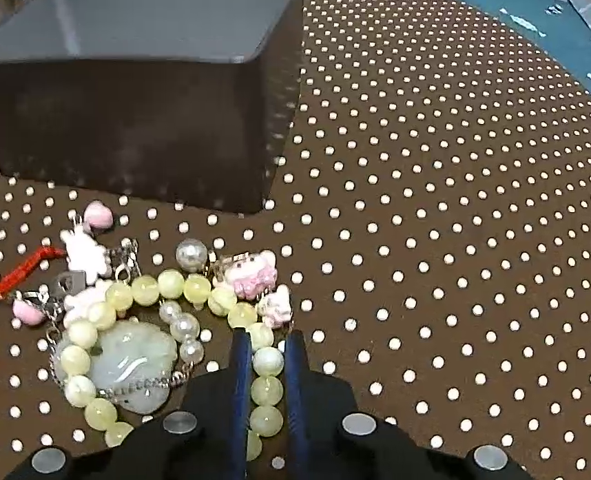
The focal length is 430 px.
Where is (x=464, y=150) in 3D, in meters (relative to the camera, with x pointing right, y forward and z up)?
(0.086, 0.201, 0.045)

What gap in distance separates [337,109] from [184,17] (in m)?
0.100

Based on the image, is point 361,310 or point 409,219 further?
point 409,219

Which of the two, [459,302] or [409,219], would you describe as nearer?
[459,302]

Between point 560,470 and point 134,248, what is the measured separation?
0.176 meters

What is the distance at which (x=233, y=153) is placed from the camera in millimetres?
144

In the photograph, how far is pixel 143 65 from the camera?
0.119 m

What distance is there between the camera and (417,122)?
0.213 m

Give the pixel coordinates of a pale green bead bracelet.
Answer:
[156, 286]

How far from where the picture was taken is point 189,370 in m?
0.126

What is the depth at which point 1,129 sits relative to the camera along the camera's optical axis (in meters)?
0.151

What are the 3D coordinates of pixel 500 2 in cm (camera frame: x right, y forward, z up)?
(67.5, 110.2, 75.7)

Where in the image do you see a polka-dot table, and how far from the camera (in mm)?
(439, 202), 179 mm

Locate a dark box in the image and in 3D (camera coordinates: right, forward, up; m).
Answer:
[142,91], at (-0.050, 0.128, 0.049)

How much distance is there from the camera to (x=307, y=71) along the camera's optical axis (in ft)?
0.788

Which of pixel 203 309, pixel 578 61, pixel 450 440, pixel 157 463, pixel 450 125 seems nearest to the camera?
pixel 157 463

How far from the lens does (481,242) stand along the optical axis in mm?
166

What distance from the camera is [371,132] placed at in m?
0.205

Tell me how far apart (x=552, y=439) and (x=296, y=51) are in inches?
7.51

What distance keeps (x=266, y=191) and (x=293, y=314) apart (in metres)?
0.055
